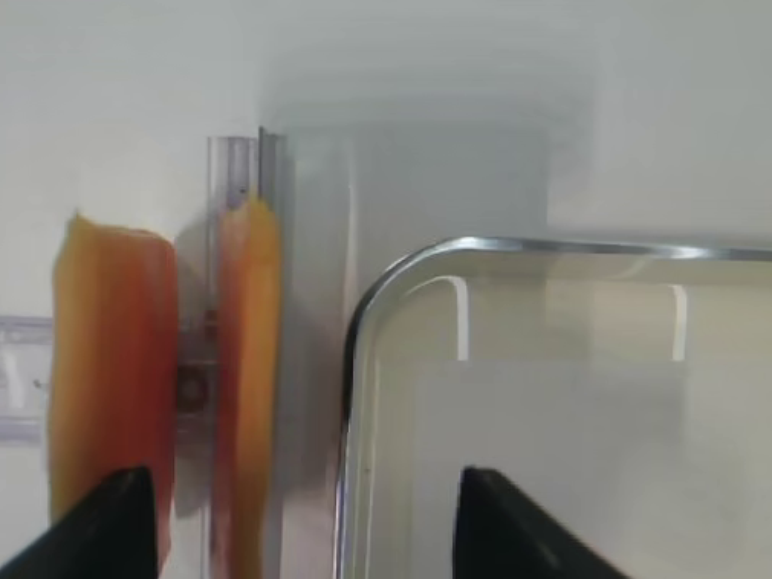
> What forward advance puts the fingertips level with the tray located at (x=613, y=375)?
3.4 inches along the approach axis.
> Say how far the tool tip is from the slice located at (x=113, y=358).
Looks like 1.5 inches.
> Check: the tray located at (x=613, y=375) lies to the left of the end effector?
No.
